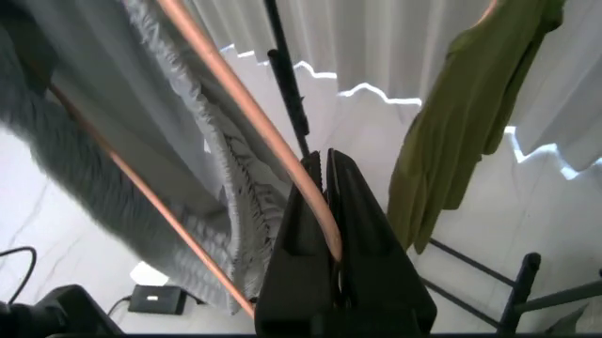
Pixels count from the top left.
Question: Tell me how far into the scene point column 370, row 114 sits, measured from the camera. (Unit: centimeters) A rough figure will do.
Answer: 145 centimeters

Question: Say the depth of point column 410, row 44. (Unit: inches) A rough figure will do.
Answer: 46 inches

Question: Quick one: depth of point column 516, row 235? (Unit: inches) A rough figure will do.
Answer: 41 inches

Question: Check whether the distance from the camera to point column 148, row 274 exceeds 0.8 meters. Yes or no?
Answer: yes

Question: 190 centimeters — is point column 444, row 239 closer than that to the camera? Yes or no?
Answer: yes

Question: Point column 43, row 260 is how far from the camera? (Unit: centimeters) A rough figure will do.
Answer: 130 centimeters

